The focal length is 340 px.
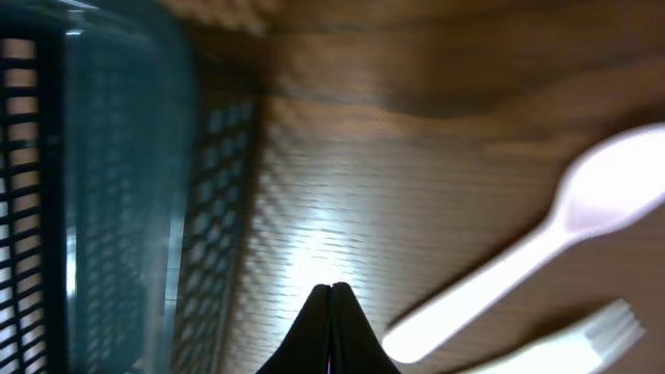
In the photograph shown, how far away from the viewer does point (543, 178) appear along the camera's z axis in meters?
0.147

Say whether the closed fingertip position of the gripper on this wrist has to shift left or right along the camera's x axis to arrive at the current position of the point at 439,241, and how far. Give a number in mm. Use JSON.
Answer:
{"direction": "right", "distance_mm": 53}

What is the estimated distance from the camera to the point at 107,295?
20.6 cm

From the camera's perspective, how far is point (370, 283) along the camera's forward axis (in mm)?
176

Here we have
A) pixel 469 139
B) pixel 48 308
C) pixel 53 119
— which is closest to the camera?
pixel 469 139

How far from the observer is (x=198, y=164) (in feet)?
0.566

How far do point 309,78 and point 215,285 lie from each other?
0.126 meters

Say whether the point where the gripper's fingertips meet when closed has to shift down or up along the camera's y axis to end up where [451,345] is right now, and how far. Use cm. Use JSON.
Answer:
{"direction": "down", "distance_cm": 5.1}

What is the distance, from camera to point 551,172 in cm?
14.6

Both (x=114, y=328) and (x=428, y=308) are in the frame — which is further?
(x=114, y=328)

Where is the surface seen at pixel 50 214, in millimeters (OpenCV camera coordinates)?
(-154, 16, 185)

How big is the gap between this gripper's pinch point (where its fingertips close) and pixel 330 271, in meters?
0.084

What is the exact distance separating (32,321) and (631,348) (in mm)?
326

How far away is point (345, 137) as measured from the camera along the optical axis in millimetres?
156

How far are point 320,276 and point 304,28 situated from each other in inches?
4.81

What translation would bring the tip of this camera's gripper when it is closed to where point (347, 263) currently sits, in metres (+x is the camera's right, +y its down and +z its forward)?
(0.010, 0.006, 0.080)

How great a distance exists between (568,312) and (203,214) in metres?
0.191

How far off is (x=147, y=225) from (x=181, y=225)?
21 mm

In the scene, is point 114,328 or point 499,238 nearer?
point 499,238

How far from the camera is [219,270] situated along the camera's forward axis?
7.47 inches

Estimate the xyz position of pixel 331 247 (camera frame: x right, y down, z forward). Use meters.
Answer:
(0.001, 0.032, 0.174)

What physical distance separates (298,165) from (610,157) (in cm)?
13.1

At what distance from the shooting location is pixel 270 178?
0.169 metres

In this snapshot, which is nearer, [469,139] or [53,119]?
[469,139]

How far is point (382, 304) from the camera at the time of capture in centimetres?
17.9

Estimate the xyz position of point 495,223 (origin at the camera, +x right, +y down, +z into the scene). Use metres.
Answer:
(0.077, 0.018, 0.156)

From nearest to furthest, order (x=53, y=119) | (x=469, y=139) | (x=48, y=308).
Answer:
(x=469, y=139) < (x=53, y=119) < (x=48, y=308)
